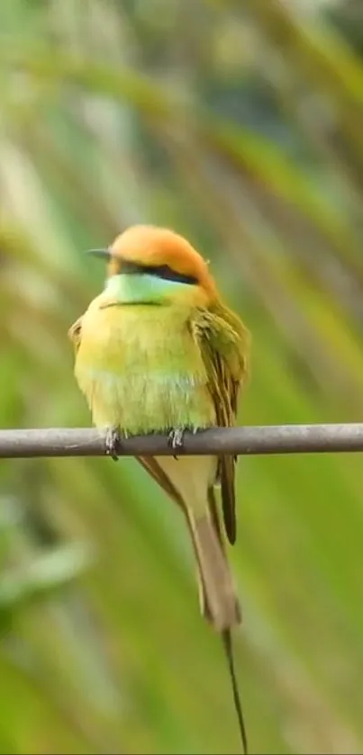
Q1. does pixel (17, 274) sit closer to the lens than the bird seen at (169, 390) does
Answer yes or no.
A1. no

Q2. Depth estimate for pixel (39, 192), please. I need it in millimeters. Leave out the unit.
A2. 854

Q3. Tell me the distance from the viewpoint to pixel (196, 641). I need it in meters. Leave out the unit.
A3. 0.842

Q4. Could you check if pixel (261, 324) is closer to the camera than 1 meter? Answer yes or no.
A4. yes

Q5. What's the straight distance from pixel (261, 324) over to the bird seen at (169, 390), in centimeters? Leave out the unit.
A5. 18.0

